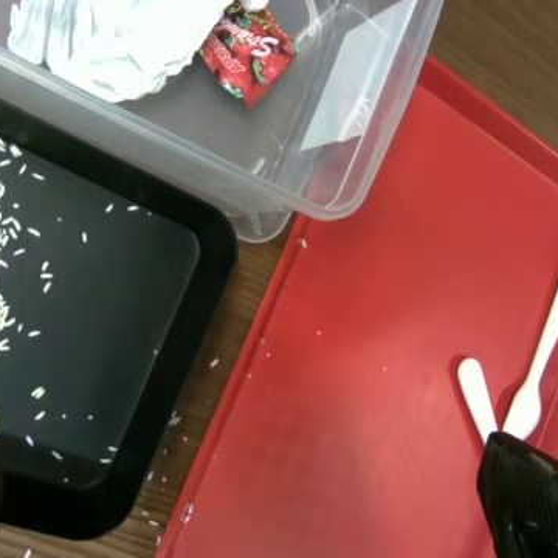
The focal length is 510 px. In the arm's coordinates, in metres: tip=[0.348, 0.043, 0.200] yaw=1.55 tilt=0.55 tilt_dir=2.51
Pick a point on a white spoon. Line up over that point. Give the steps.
White spoon: pixel (526, 405)
Going straight down, the gripper lands at: (119, 333)
Error right in the image: about 0.314 m
Error up in the image: about -0.066 m
Image right, in the arm's axes = (cos(yaw), sin(yaw)) = (cos(1.55), sin(1.55)) = (0.021, 1.000)
Image up, in the arm's axes = (-sin(yaw), cos(yaw)) = (-1.000, 0.021)
Move = error right * image right + error up * image up = 0.314 * (0.021, 1.000) + (-0.066) * (-1.000, 0.021) = (0.073, 0.313) m
Goal = tip + move = (0.348, 0.043) + (0.073, 0.313) = (0.421, 0.356) m
Length of the move = sqrt(0.073^2 + 0.313^2) = 0.321 m
Lined up before the move (within 0.02 m)? 0.321 >= 0.02, so no
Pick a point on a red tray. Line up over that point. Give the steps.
Red tray: pixel (334, 475)
Going straight down, the gripper lands at: (119, 333)
Error right in the image: about 0.146 m
Error up in the image: about -0.103 m
Image right, in the arm's axes = (cos(yaw), sin(yaw)) = (cos(1.55), sin(1.55)) = (0.021, 1.000)
Image up, in the arm's axes = (-sin(yaw), cos(yaw)) = (-1.000, 0.021)
Move = error right * image right + error up * image up = 0.146 * (0.021, 1.000) + (-0.103) * (-1.000, 0.021) = (0.106, 0.144) m
Goal = tip + move = (0.348, 0.043) + (0.106, 0.144) = (0.454, 0.187) m
Length of the move = sqrt(0.106^2 + 0.144^2) = 0.179 m
Lined up before the move (within 0.02 m)? 0.179 >= 0.02, so no
